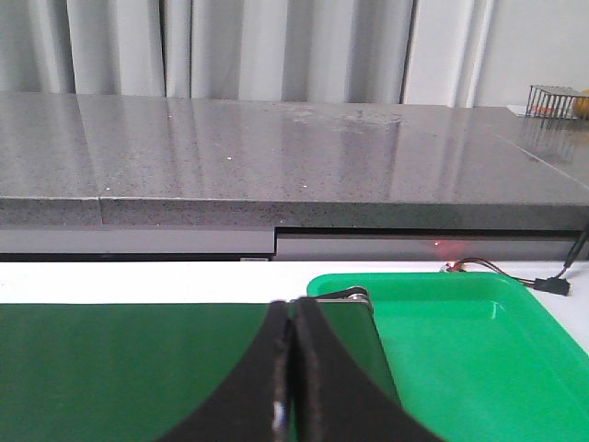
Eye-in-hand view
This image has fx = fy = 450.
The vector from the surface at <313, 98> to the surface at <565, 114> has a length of 60.1 centimeters.
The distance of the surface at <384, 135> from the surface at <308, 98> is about 33.4 centimeters.
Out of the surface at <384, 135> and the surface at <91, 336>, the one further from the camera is the surface at <384, 135>.
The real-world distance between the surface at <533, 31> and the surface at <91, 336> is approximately 116.8 centimeters.
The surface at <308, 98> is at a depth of 115.9 centimeters.
